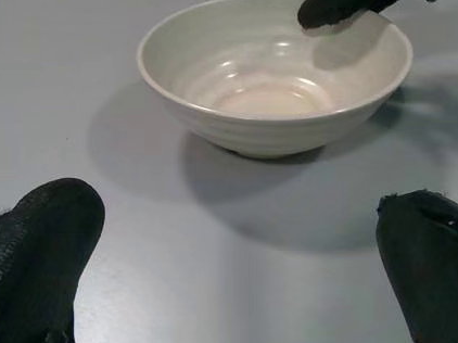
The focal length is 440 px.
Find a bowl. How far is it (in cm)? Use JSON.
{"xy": [267, 88], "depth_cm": 32.0}
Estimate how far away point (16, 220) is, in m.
0.074
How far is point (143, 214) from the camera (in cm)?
25.2
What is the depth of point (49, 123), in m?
0.322
